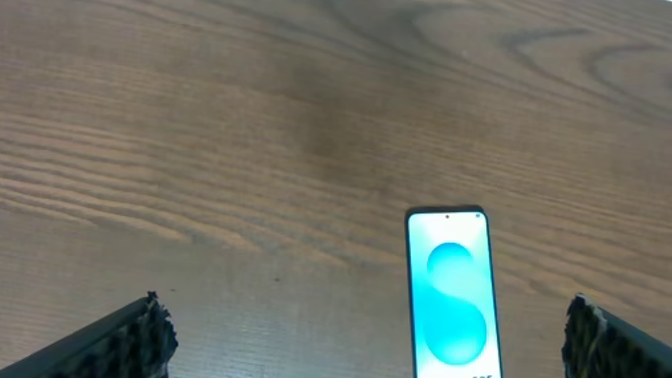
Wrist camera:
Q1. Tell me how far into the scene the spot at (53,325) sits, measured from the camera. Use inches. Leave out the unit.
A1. 14

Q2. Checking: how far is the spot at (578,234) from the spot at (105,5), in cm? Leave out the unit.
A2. 49

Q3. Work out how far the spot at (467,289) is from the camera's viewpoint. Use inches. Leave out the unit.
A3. 14

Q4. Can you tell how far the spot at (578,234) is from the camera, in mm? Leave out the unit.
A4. 390

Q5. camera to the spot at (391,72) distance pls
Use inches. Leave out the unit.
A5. 16

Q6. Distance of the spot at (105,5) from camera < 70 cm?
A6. Yes

